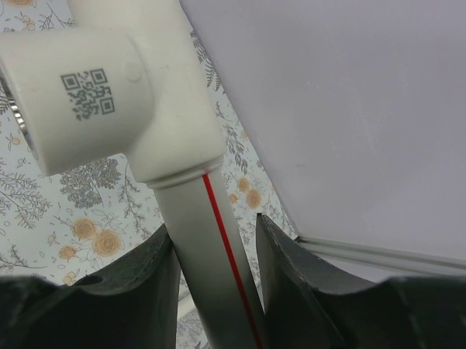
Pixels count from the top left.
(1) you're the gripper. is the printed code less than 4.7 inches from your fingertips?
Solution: yep
